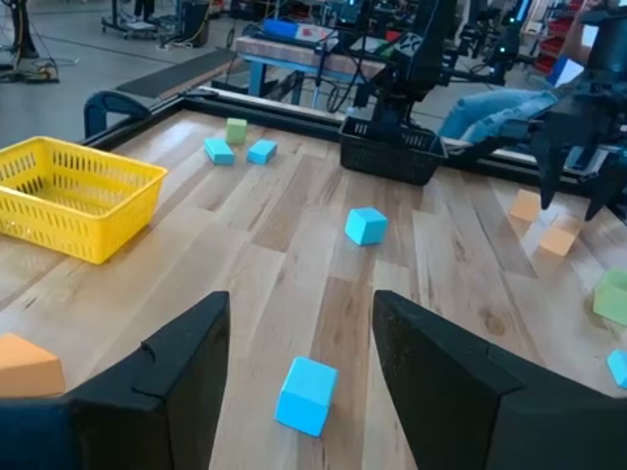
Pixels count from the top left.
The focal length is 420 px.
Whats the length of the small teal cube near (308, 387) around 4.2 centimetres
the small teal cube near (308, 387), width around 2.9 centimetres
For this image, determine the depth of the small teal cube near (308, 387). around 25.5 centimetres
